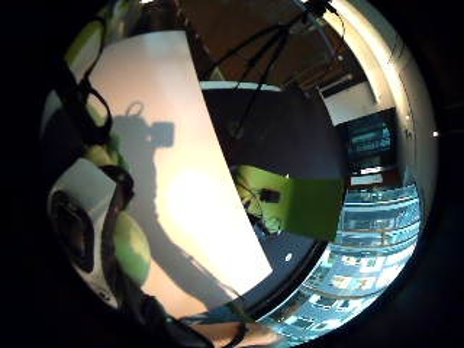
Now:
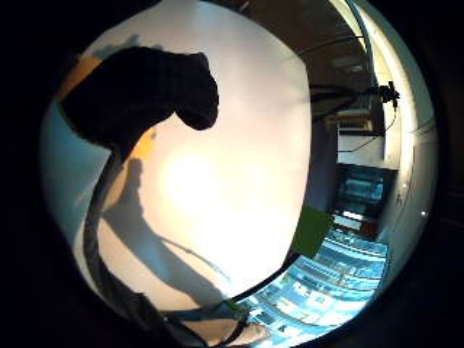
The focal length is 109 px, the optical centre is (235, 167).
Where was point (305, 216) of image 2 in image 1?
[306, 192]
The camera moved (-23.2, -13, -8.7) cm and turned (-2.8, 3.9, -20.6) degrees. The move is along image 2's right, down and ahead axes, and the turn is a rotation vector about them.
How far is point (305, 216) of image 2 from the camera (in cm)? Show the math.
Match in image 1: (306, 192)
Lens distortion: too large to triangulate
Depth by eye ≈ 74.2 cm
